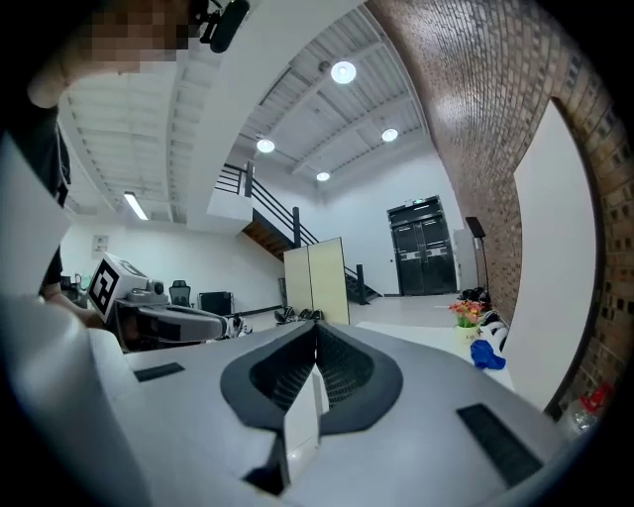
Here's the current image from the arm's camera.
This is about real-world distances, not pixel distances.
Q1. How long would a straight line from the point at column 293, row 210 to the point at column 405, row 197 be?
A1. 4.03 m

Q2. How far away does the point at column 196, row 142 sit from the point where this was shot?
A2. The camera is 1.09 m from the point at column 196, row 142.

Q3. Judging by depth only, is the point at column 405, row 197 nearer to the viewer than the point at column 190, row 303?
A3. No.

Q4. Is the separation between the point at column 293, row 210 and the camera under 7.7 m?
A4. Yes.

Q5. farther from camera: the point at column 454, row 263 or the point at column 313, row 169?
A5. Probably the point at column 313, row 169.

